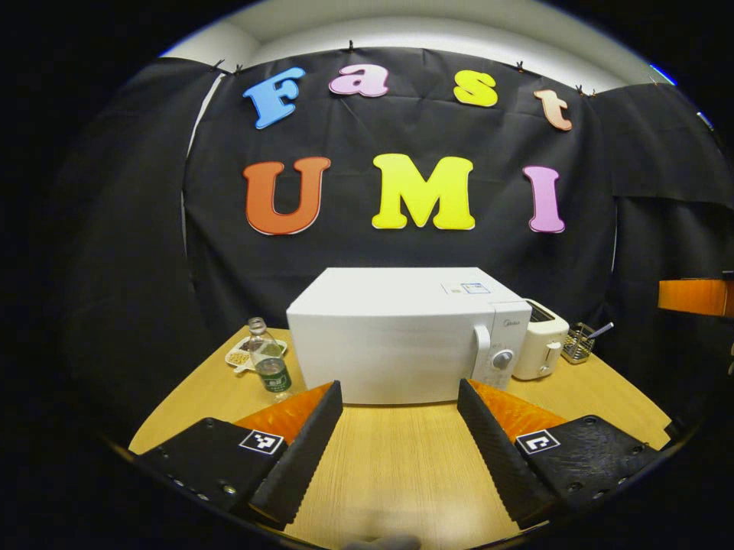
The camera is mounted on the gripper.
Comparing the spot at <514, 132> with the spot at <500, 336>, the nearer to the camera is the spot at <500, 336>.
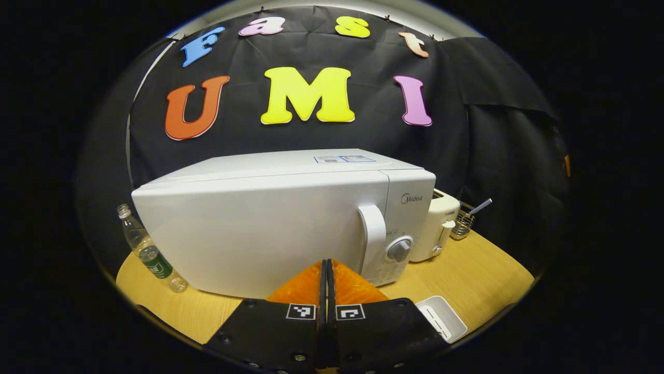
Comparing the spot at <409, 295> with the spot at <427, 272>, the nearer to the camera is the spot at <409, 295>.
